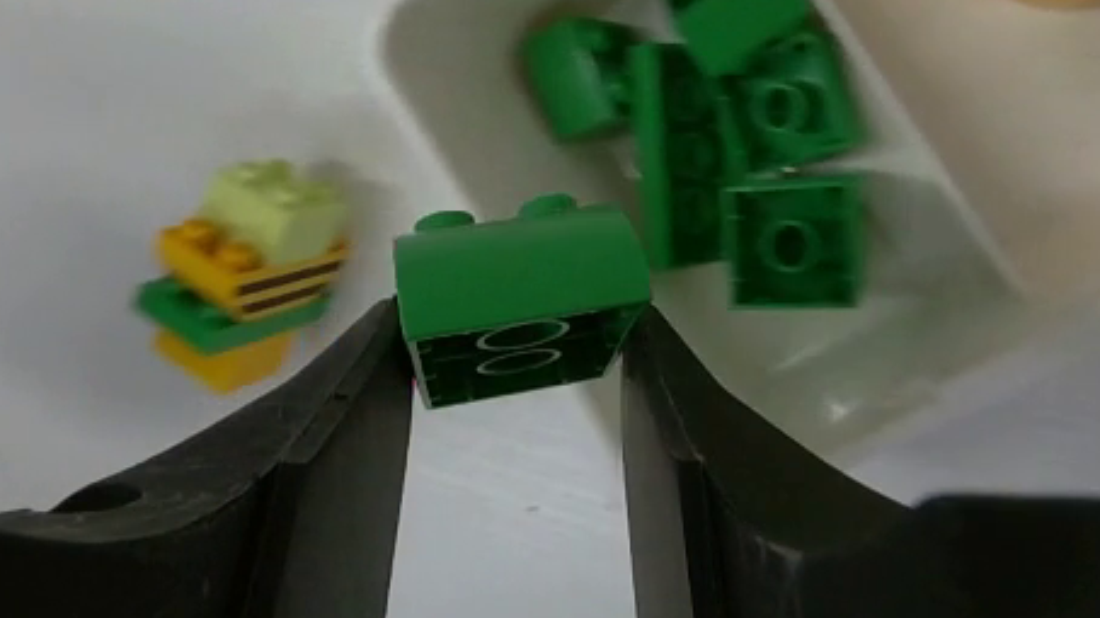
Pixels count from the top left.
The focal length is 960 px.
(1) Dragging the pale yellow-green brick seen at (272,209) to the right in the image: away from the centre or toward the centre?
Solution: toward the centre
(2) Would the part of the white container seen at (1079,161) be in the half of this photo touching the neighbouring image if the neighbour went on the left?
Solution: no
